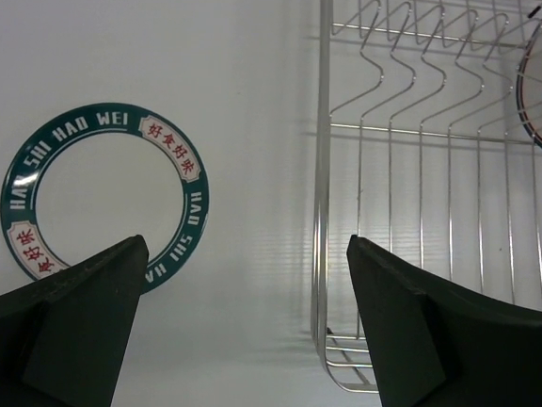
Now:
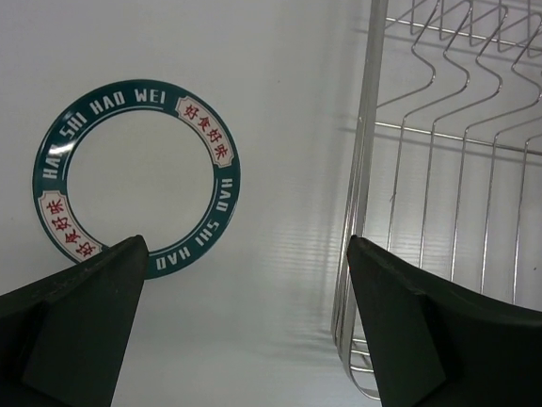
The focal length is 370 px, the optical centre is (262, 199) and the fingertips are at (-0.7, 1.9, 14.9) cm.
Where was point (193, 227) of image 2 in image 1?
[167, 243]
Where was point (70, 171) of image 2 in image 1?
[38, 200]
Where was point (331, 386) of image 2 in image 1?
[316, 385]
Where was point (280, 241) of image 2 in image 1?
[255, 248]
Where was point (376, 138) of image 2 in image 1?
[338, 139]
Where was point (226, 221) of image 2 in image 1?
[198, 235]
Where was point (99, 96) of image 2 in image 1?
[61, 123]
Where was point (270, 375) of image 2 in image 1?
[257, 381]
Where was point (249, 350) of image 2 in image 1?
[235, 359]
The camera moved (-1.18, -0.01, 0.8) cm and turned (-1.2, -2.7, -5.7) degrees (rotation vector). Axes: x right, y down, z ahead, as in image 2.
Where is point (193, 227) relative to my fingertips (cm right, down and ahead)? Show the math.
In image 1: (167, 243)
Lens distortion: small
Without the rotation = (167, 243) rotated by (1.2, 2.7, 5.7) degrees = (182, 226)
Parallax in x = 182 − 193 = -11 px
Pixels from centre = 182 − 262 = -80 px
Depth = (focal length × move right − pixels from centre × move ahead) / parallax = (370 × (-1.18) − (-80) × 0.8) / (-11) = (-436.6 − (-64)) / (-11) = -372.6 / (-11) = 33.9 cm
Right of the camera = (x − centre x) × depth / focal length = (193 − 262) × 33.9 / 370 = -6.3 cm
Down from the camera = (y − centre y) × depth / focal length = (227 − 199) × 33.9 / 370 = 2.6 cm
Offset = (right, down, depth) − fingertips = (-6.3, 2.6, 33.9) − (-0.7, 1.9, 14.9) = (-5.6, 0.7, 19.0) cm
Between the fingers? no
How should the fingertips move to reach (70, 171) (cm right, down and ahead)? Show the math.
In image 1: (38, 200)
Lens distortion: small
Without the rotation = (38, 200) rotated by (1.2, 2.7, 5.7) degrees = (62, 172)
Parallax in x = 62 − 70 = -8 px, too small to triangulate
Estimated depth ≈ 33.3 cm
Right of the camera = (x − centre x) × depth / focal length = (70 − 262) × 33.3 / 370 = -17.3 cm
Down from the camera = (y − centre y) × depth / focal length = (171 − 199) × 33.3 / 370 = -2.5 cm
Offset = (right, down, depth) − fingertips = (-17.3, -2.5, 33.3) − (-0.7, 1.9, 14.9) = (-16.6, -4.4, 18.4) cm
Between the fingers? no
